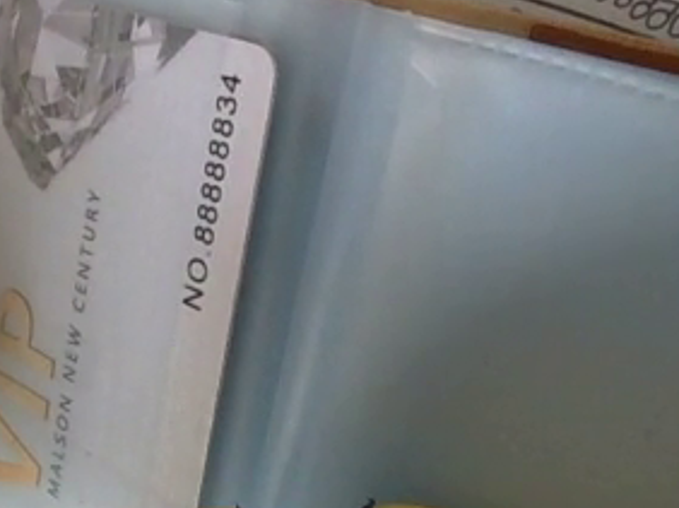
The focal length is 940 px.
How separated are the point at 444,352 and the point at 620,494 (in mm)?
19

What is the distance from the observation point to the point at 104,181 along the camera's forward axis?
0.103m

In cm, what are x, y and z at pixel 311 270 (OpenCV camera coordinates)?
(-0.3, 0.2, 9.4)

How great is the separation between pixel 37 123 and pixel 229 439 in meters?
0.043

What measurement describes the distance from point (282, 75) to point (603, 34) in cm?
3.0

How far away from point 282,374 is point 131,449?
2.2 cm

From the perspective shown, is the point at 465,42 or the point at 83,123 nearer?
the point at 465,42

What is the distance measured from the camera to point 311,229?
0.093 m

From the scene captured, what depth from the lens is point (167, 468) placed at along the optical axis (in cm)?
10.5

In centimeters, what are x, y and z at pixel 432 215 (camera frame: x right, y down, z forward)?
(0.8, -0.4, 8.6)

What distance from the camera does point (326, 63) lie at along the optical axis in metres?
0.090

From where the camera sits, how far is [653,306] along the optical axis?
78mm

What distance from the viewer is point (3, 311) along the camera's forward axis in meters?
0.118

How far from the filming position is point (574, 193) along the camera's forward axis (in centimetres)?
7.9

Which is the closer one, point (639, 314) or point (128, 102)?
point (639, 314)

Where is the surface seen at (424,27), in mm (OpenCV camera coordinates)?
(8, -21, 87)

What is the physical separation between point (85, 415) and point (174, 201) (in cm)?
3.0

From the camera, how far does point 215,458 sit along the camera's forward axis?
0.334 feet

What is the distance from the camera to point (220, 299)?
0.096 metres

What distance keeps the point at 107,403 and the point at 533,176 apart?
5.6 cm
